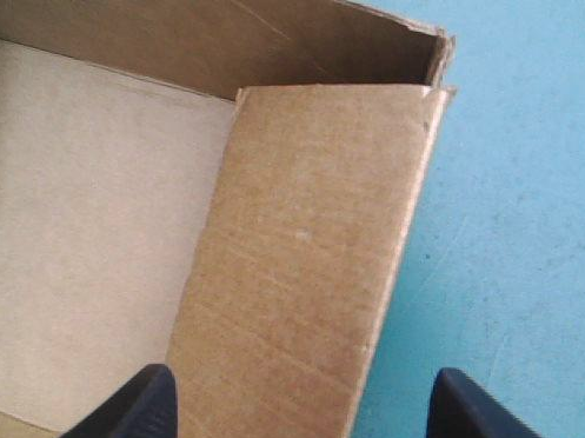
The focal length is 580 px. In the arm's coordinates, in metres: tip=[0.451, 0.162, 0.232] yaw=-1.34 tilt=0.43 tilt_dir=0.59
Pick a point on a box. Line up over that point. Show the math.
Box: pixel (148, 171)
Where the gripper would land: (322, 374)
Offset right in the picture ≈ -0.096 m
Offset up in the picture ≈ 0.076 m
Picture right, in the arm's axes = (cos(yaw), sin(yaw)) = (cos(-1.34), sin(-1.34)) = (0.229, -0.973)
Picture up, in the arm's axes = (-sin(yaw), cos(yaw)) = (0.973, 0.229)
Move = offset right × picture right + offset up × picture up = -0.096 × (0.229, -0.973) + 0.076 × (0.973, 0.229) = (0.052, 0.111) m
New position = tip + move = (0.451, 0.162) + (0.052, 0.111) = (0.503, 0.273) m
Length of the move = √(0.052² + 0.111²) = 0.123 m
Lined up before the move (within 0.02 m)? 0.123 ≥ 0.02, so no
